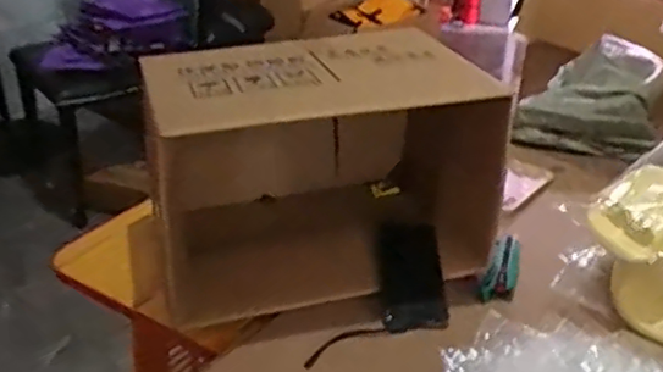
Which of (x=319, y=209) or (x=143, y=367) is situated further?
(x=319, y=209)

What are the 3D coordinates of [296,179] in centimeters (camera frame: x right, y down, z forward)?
(-5.2, -0.9, 108.4)

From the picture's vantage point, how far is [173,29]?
212.9 centimetres

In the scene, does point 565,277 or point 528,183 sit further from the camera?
point 528,183

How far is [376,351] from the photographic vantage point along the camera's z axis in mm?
816

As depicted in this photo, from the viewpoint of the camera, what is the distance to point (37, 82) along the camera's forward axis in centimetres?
213.5

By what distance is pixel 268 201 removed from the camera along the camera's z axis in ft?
3.566

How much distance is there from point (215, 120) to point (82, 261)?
346 mm

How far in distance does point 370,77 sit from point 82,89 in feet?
4.877

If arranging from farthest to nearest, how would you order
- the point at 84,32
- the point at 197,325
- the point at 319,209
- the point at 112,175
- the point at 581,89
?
the point at 112,175
the point at 84,32
the point at 581,89
the point at 319,209
the point at 197,325

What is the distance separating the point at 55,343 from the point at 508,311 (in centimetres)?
131.1

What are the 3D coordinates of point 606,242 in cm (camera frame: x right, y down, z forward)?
(31.4, 6.4, 84.6)

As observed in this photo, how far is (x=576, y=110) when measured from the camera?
1.298 m

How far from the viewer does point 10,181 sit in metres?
2.596

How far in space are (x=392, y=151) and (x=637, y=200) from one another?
376 mm

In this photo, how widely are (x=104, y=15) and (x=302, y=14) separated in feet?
3.200

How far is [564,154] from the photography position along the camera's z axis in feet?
4.108

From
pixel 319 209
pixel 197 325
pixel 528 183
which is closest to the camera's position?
pixel 197 325

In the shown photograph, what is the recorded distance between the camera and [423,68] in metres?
0.943

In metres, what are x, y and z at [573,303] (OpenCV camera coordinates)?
(0.295, 0.143, 0.902)

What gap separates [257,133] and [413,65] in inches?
8.63

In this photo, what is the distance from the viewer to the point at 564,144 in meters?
1.292

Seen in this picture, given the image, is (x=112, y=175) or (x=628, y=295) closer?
(x=628, y=295)
